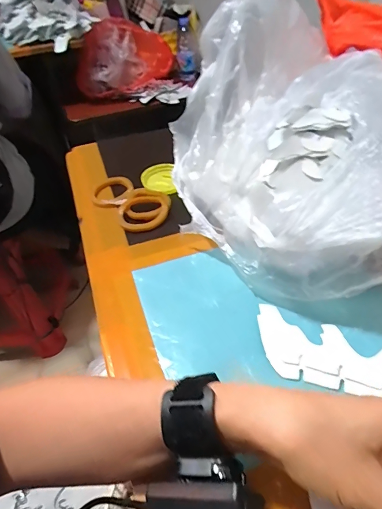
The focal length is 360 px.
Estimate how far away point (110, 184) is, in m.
0.498
